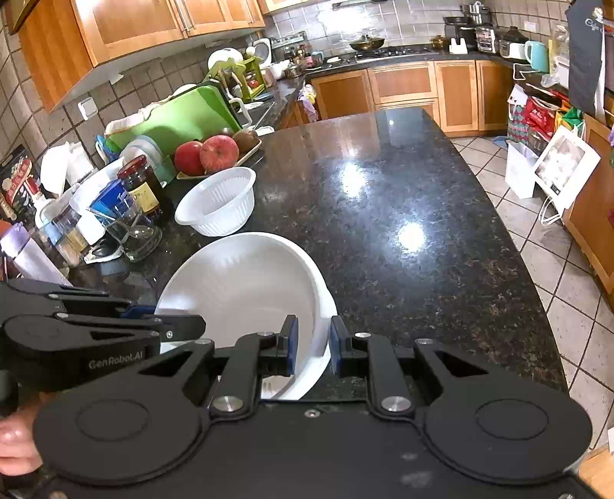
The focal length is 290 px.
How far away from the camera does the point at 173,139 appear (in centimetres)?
70.0

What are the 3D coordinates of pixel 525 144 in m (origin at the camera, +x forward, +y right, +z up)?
(1.741, 1.723, 0.885)

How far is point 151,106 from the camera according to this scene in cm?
59.4

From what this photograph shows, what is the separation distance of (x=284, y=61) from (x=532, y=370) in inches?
110.36

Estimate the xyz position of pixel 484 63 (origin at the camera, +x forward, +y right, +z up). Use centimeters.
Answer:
(179.8, 150.7, 167.9)

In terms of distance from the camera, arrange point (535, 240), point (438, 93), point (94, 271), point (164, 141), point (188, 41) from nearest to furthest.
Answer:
point (94, 271) < point (164, 141) < point (188, 41) < point (535, 240) < point (438, 93)

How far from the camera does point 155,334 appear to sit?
5.24 inches

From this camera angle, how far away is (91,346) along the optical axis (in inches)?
3.60

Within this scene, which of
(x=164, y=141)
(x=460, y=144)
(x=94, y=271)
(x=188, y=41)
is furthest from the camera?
(x=460, y=144)

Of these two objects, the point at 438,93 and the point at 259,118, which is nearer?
the point at 259,118

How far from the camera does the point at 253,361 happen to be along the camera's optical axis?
2.98 inches

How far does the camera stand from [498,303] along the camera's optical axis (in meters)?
0.216

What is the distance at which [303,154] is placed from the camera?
0.526 m

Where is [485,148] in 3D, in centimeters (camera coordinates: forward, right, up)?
(219.1, 158.7, 96.8)

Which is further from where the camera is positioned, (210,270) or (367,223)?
(367,223)

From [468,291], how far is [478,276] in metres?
0.022

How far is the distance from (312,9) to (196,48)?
4.630ft

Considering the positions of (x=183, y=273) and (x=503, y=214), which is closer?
(x=183, y=273)

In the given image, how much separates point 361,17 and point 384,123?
2650mm

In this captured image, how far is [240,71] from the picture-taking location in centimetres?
159.7

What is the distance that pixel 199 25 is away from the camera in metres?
1.002

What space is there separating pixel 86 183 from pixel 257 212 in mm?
383

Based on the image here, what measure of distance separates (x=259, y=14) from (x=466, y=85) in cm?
196.2
